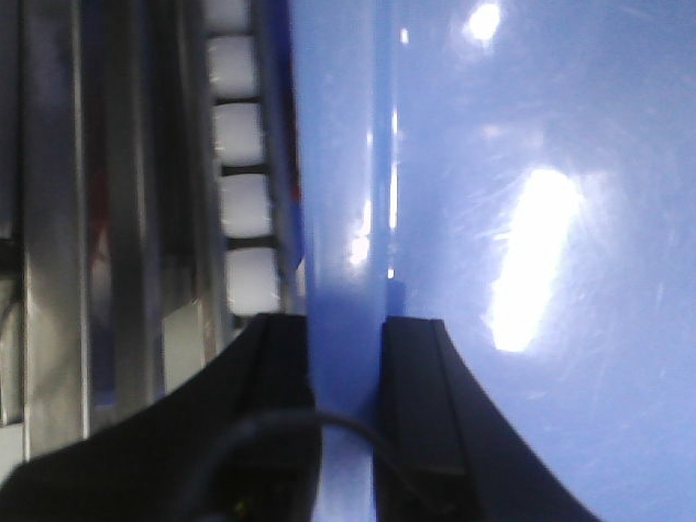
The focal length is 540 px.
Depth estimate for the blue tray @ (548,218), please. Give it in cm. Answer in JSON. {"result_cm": 16.4}
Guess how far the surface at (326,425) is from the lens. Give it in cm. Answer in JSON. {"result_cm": 9.5}
